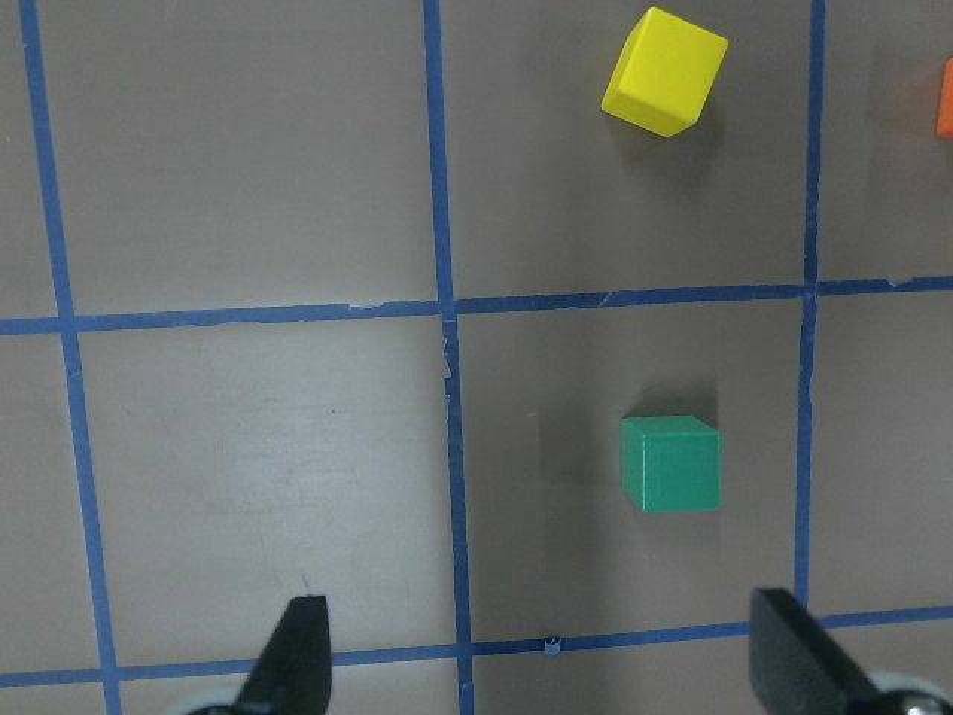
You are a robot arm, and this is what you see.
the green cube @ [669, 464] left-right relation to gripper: right
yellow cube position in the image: [663, 69]
